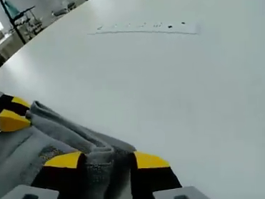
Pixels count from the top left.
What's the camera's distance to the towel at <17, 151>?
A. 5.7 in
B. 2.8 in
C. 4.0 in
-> A
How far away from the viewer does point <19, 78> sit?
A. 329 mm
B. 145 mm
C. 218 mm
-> A
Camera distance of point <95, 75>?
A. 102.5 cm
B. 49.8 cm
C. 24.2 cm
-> C
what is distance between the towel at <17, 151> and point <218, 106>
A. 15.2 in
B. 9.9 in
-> B
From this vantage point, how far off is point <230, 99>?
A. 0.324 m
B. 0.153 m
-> B
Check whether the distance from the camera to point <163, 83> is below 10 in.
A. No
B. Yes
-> B
